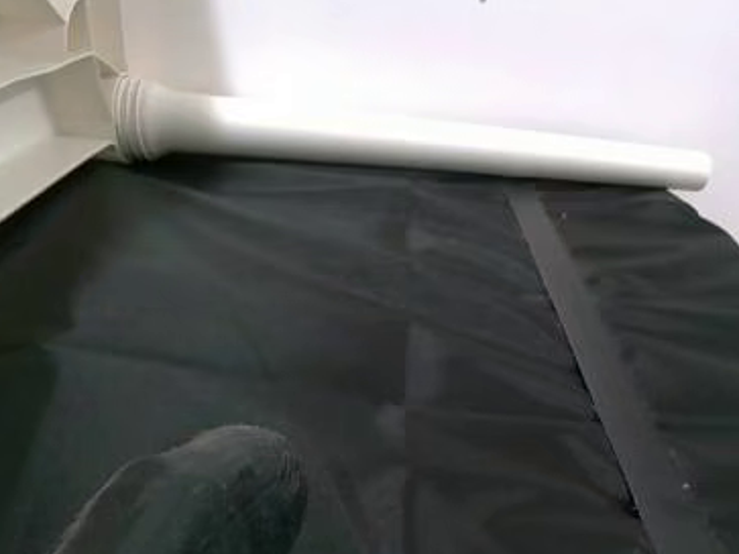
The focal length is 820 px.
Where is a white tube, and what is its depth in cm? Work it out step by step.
Pixel: (159, 119)
Edge pixels: (116, 117), (685, 149)
Apparent size = √((685 − 116)² + (149 − 117)²) = 570 px
Actual size ≈ 34.7 cm
Distance = focal length × actual size ÷ apparent size = 820 × 34.7 ÷ 570 = 49.9 cm
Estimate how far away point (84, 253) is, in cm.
34.3
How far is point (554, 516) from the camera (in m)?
0.214
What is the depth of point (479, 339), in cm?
30.9
